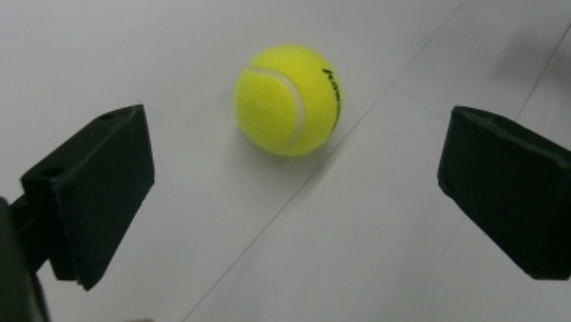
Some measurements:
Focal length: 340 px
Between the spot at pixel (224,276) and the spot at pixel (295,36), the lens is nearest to the spot at pixel (224,276).
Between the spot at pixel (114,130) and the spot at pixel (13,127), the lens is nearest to the spot at pixel (114,130).
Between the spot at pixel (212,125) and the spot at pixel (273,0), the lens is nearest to the spot at pixel (212,125).
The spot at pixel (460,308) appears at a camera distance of 194 mm.
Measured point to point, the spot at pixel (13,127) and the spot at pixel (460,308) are 297 mm apart.
